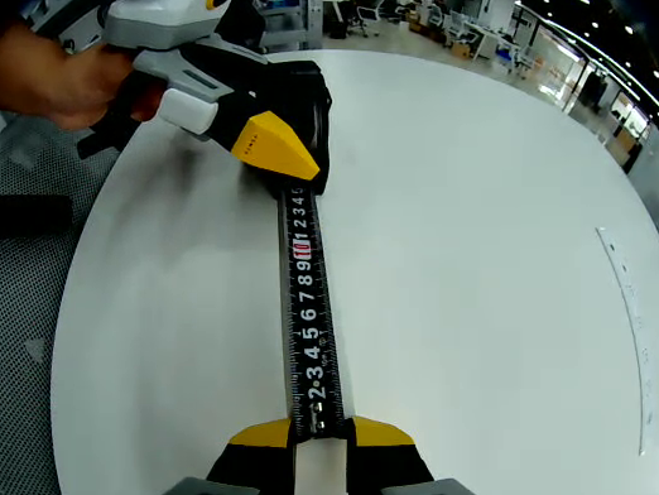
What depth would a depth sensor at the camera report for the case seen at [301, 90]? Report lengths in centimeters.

15.5

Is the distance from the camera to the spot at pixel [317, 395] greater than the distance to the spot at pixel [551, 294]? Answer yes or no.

No.

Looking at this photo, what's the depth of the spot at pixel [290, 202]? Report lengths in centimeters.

16.5

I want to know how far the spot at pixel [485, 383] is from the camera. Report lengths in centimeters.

13.0

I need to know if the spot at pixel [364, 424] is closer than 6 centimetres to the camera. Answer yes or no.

No.

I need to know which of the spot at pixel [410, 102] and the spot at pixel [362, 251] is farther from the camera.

spot at pixel [410, 102]

